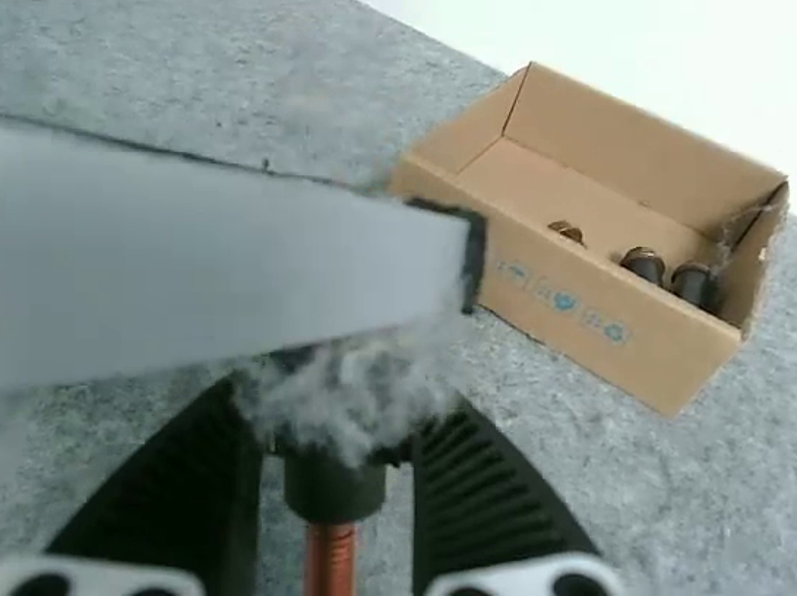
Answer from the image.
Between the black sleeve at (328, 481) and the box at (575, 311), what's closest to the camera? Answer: the black sleeve
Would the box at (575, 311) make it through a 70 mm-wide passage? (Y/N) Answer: N
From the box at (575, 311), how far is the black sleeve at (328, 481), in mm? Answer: 181 mm
